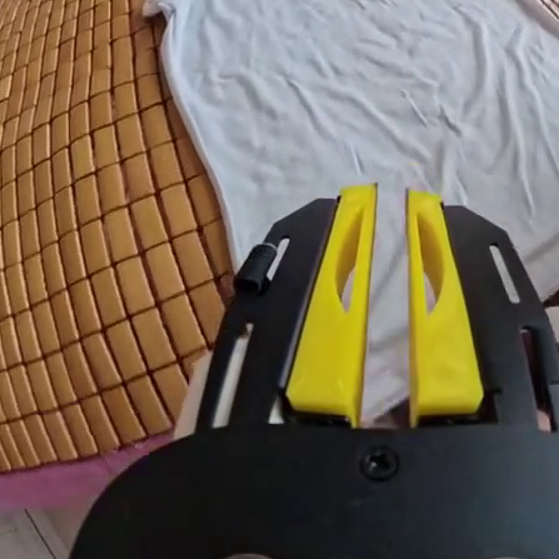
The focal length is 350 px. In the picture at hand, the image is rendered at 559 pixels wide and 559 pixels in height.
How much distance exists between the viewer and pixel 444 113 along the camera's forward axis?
0.28 metres

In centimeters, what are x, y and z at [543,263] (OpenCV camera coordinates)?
(23.8, -0.3, 26.5)

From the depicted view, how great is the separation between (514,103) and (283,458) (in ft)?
1.26

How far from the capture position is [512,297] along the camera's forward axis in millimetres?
73

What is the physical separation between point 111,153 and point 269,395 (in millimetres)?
319

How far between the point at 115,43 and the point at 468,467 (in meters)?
0.48

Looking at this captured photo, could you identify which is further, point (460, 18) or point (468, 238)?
point (460, 18)

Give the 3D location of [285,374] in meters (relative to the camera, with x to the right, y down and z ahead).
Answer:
(0.001, 0.020, 0.074)

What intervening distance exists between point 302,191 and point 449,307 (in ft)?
0.74

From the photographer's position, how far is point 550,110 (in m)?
0.27

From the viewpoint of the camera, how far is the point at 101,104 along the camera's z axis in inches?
12.81

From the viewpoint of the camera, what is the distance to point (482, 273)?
79 millimetres

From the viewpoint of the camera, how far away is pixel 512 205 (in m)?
0.26

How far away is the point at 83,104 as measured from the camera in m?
0.33

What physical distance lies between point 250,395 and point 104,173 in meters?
0.31

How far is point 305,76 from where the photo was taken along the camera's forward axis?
0.30m

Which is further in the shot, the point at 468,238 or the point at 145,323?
the point at 145,323

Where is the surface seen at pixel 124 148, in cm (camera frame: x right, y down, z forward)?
(-15.3, -11.2, 31.4)

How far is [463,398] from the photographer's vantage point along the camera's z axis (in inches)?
2.43

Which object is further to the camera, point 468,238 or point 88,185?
point 88,185

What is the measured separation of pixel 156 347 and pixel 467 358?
0.26 m
